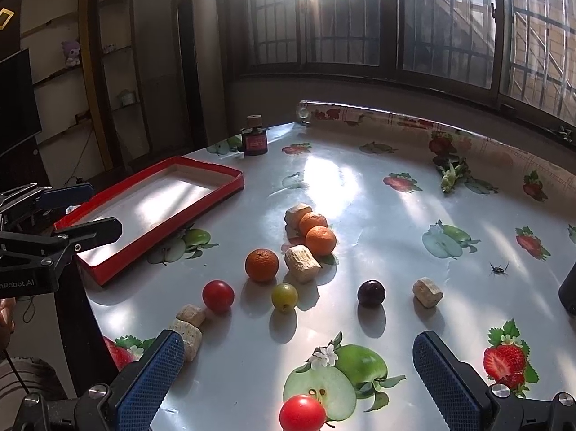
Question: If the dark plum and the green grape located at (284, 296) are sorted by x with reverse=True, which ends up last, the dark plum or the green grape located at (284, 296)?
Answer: The green grape.

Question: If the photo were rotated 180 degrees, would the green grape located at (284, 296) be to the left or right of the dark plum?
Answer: Right.

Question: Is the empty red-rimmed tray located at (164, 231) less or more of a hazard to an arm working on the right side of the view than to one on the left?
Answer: Less.

